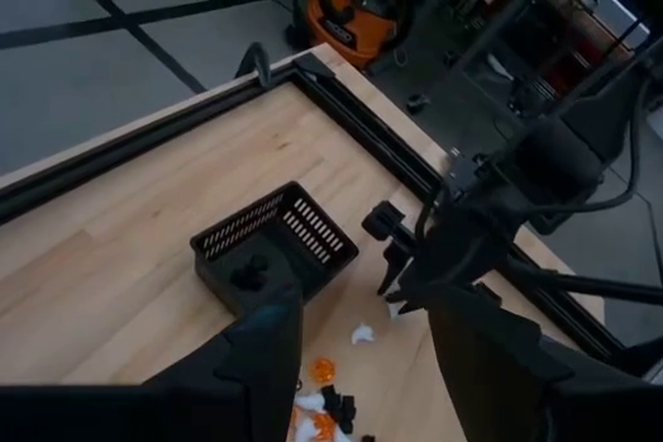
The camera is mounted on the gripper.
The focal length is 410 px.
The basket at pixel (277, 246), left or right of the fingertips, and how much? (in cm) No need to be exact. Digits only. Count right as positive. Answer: -8
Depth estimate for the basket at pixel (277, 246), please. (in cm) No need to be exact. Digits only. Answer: 48
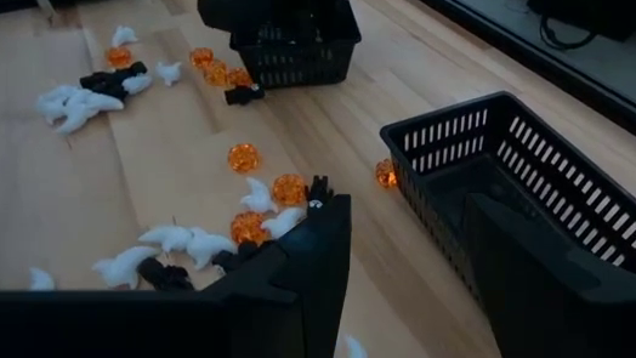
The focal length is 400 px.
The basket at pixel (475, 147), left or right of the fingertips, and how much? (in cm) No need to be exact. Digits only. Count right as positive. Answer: +7
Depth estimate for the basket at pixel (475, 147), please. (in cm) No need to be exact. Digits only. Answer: 32
